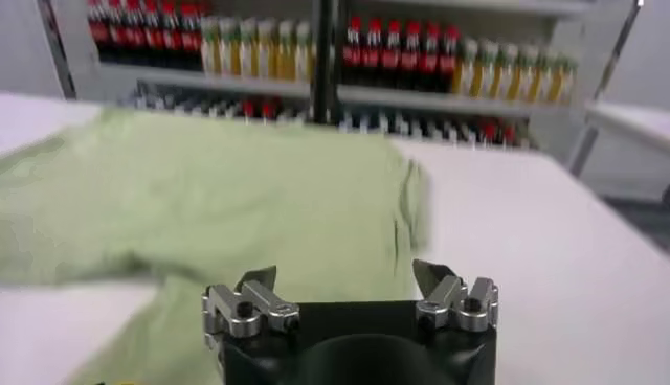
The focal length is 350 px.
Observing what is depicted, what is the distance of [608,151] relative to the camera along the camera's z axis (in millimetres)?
2126

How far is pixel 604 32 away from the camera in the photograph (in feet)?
3.875

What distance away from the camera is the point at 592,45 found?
1.208 m

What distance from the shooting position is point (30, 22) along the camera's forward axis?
1.956 m

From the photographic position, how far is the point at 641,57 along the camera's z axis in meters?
1.802

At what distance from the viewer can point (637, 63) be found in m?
1.810

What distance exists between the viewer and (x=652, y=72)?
1.820 m
